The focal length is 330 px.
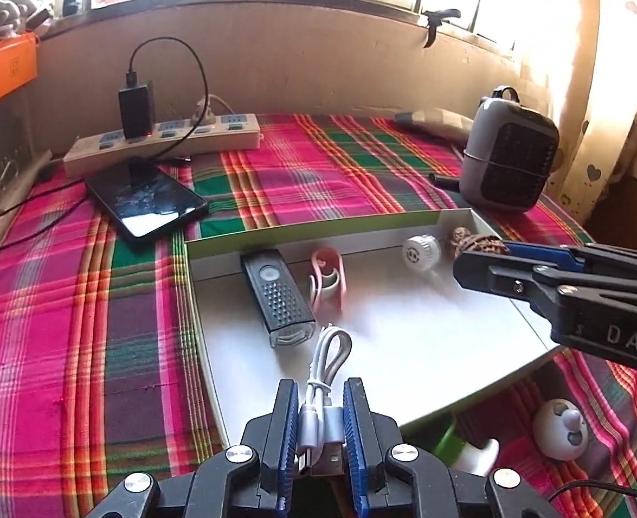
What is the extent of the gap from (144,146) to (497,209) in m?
0.422

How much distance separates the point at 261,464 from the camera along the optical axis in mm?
68

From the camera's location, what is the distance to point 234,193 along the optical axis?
30.7cm

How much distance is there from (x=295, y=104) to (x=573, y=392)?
0.561m

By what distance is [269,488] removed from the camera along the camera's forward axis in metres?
0.063

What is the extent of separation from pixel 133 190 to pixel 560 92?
2.072 feet

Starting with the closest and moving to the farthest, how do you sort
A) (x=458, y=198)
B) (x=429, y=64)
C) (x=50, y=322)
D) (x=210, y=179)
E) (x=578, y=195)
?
1. (x=50, y=322)
2. (x=210, y=179)
3. (x=458, y=198)
4. (x=429, y=64)
5. (x=578, y=195)

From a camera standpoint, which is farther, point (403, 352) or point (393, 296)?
point (393, 296)

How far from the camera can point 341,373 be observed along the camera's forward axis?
0.593 ft

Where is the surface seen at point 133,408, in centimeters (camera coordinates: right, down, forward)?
(-10.1, 7.7, 14.8)

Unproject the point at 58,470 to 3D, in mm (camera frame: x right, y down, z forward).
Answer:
(-140, 105, 109)

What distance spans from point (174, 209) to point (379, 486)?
10.39 inches

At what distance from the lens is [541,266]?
0.383 ft

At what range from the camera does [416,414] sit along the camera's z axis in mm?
166

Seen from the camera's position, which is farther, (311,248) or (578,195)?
(578,195)

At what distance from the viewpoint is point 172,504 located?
0.054 m

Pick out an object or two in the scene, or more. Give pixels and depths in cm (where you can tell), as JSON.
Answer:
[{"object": "tray", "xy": [319, 231], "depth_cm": 23.4}, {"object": "coiled white cable", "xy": [326, 385]}]

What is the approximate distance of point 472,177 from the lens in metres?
0.337
